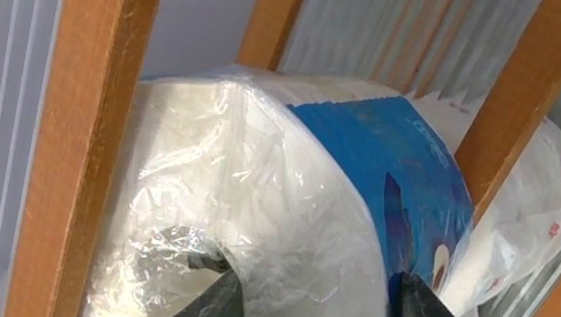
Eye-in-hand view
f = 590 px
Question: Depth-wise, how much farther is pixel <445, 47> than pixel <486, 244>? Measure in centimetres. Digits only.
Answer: 15.3

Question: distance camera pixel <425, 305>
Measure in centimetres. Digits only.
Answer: 11.1

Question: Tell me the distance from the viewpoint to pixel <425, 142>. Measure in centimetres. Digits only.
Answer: 16.8

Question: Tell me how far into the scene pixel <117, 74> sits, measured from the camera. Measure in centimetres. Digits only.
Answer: 12.9

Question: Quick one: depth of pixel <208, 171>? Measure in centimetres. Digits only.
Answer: 13.7

